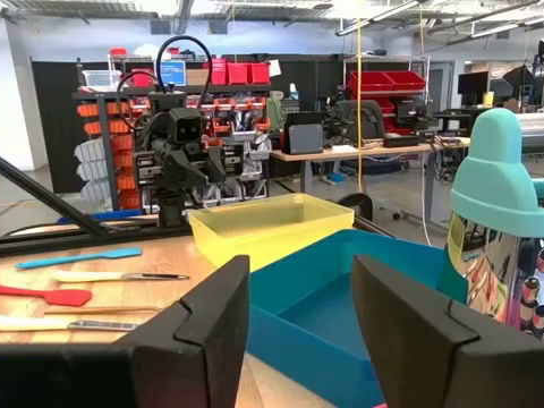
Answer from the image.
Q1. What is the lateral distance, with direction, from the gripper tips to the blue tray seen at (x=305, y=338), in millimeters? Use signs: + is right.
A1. 24

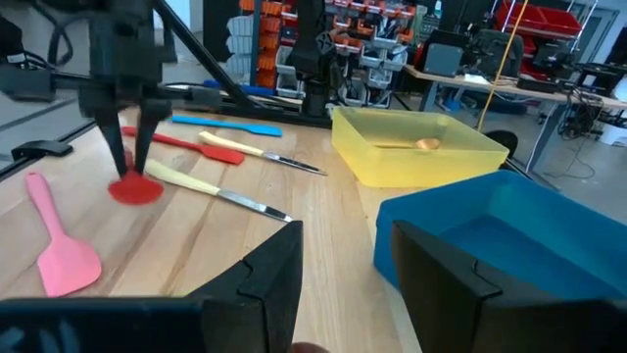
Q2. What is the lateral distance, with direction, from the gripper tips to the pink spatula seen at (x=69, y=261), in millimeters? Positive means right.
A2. -223

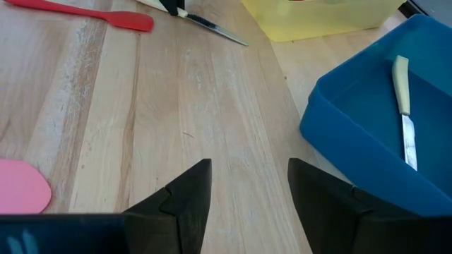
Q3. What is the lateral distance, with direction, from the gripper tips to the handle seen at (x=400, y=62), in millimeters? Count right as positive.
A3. 247

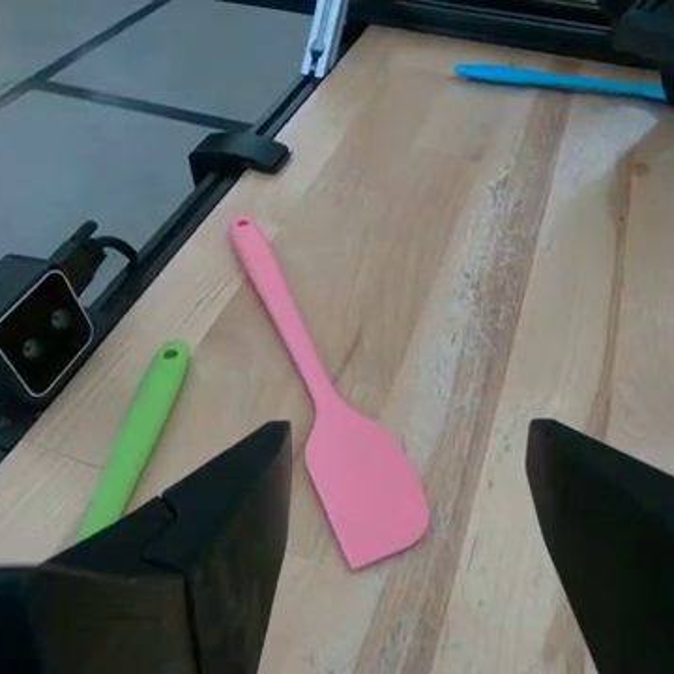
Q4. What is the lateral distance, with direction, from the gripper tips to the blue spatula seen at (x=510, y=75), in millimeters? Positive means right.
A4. 111

